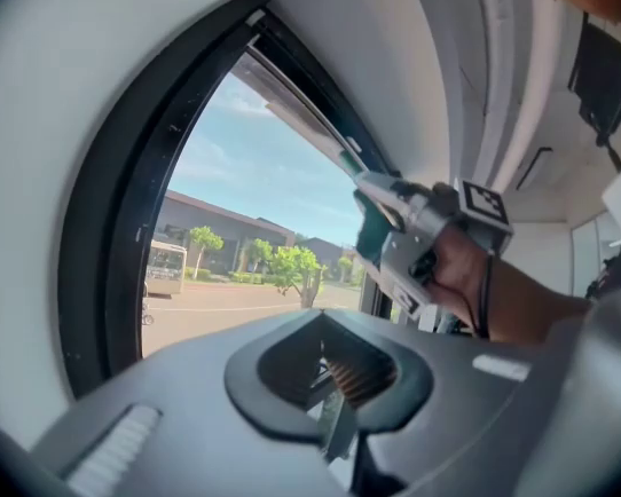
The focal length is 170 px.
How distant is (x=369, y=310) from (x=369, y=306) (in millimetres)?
21

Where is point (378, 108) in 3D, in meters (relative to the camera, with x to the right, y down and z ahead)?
(0.232, -0.475, 0.453)

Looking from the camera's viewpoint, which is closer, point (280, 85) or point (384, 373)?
point (384, 373)

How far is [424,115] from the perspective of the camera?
1.404 feet

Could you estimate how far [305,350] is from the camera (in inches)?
3.58

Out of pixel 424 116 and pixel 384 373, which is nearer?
pixel 384 373

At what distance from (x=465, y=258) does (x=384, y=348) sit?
136 millimetres

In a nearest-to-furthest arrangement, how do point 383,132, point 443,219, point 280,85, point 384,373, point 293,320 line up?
point 384,373
point 293,320
point 443,219
point 280,85
point 383,132

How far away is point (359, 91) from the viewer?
0.398 meters

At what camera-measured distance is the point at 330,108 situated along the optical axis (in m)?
0.357

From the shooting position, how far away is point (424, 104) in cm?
38.6

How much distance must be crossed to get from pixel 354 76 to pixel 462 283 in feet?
1.872

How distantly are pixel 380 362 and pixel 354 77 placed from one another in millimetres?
619

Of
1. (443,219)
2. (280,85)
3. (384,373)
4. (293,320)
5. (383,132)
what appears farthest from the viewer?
(383,132)

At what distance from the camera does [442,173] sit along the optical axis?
2.506 feet

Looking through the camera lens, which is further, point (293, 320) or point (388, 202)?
point (388, 202)

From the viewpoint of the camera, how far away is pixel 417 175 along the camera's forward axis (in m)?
0.859

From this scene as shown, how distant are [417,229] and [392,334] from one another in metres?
0.122

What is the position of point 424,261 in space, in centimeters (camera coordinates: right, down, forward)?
(11.1, 1.5, 15.1)

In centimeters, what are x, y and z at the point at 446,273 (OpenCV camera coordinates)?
(13.0, 2.7, 14.1)

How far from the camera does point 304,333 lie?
0.293 ft

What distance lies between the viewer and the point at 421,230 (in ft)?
0.503

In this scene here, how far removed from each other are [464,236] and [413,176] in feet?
3.185
